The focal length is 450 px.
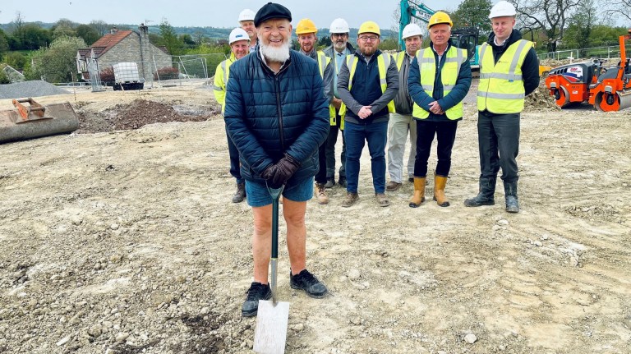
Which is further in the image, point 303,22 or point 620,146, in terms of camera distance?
point 620,146

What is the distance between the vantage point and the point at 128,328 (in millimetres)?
2988

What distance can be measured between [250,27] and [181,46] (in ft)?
199

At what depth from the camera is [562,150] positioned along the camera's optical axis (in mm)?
7176

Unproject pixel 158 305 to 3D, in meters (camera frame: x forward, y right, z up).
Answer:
(3.24, -1.13, -0.92)

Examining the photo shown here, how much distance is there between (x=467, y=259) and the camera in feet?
12.2

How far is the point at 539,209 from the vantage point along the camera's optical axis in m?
4.79

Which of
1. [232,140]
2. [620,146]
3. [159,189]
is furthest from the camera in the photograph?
[620,146]

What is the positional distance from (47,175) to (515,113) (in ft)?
21.8

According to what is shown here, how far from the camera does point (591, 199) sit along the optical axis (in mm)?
5074

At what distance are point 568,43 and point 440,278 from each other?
41042mm

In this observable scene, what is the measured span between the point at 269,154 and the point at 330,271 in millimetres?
1219

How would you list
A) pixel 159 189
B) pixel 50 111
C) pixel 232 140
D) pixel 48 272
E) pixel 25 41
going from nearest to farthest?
pixel 232 140, pixel 48 272, pixel 159 189, pixel 50 111, pixel 25 41

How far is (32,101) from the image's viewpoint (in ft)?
33.2

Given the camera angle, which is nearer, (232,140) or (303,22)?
(232,140)

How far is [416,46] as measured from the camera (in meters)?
5.55

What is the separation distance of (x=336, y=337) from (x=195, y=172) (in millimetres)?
4587

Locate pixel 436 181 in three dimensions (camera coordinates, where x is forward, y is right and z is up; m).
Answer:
(5.05, 1.35, -0.05)

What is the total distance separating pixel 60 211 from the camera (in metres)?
5.36

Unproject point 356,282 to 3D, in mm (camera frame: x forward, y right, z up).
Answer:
(3422, 307, -801)

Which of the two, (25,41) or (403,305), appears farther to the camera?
(25,41)

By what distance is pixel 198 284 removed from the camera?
3.50 m

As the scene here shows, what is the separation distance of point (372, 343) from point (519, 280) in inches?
53.4
